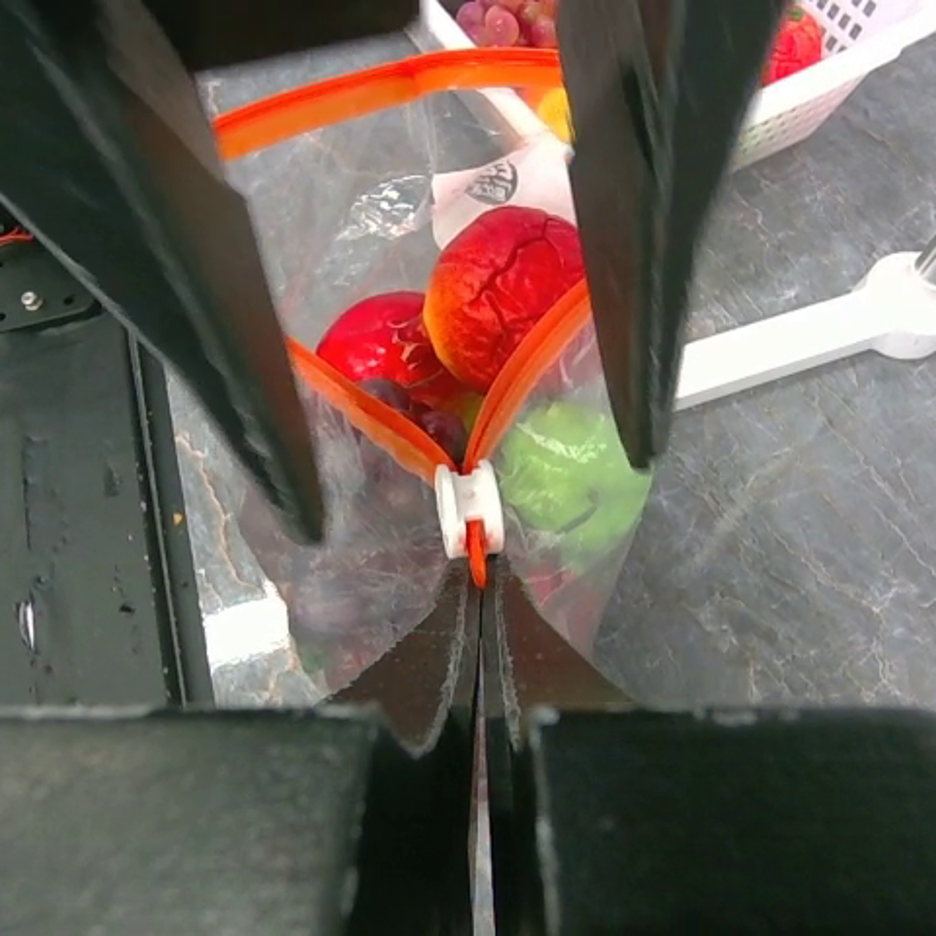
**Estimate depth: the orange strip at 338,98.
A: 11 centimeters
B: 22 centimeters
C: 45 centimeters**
B

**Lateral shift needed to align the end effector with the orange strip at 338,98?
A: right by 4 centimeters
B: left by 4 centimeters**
B

